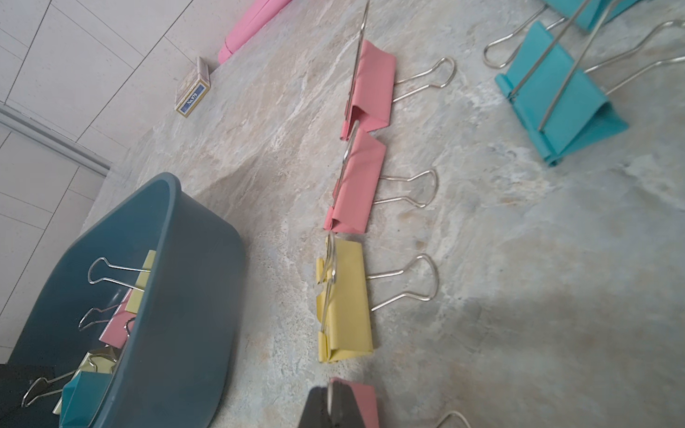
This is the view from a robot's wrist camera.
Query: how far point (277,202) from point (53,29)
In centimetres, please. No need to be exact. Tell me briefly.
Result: Approximately 54 centimetres.
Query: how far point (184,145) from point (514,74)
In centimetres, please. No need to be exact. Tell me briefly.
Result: Approximately 39 centimetres.
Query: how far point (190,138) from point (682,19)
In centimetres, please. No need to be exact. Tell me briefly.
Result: Approximately 44 centimetres.
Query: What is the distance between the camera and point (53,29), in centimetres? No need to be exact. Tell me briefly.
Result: 47 centimetres or so.
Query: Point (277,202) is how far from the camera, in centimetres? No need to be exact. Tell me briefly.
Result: 23 centimetres.
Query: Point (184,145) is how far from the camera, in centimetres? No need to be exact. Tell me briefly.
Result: Looks like 41 centimetres.
